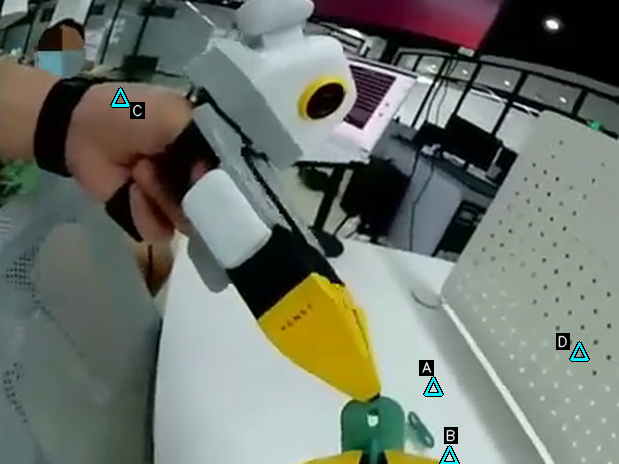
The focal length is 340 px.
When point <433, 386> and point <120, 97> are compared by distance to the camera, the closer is point <120, 97>.
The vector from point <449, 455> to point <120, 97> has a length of 40.0 cm.
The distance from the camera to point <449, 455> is 26.4 cm.
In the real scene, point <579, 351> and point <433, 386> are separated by 18.8 cm, point to point.
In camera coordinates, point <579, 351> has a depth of 27.7 cm.
